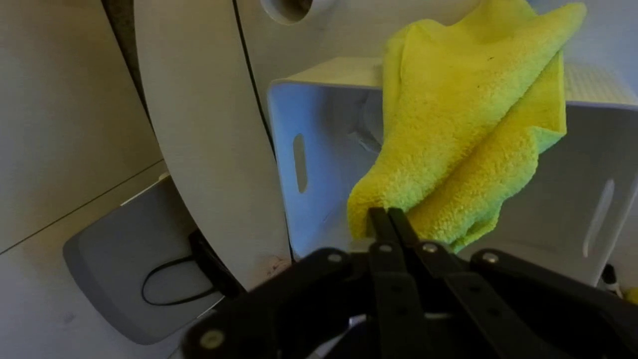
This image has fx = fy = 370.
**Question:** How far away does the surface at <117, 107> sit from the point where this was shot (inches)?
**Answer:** 69.5 in

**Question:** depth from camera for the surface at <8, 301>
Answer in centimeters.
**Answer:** 142.2 cm

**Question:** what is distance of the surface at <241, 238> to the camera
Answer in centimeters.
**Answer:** 94.6 cm

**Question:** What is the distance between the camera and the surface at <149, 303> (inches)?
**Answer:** 43.6 in

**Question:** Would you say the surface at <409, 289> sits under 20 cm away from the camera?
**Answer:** yes

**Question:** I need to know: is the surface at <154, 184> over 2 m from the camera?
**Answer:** no

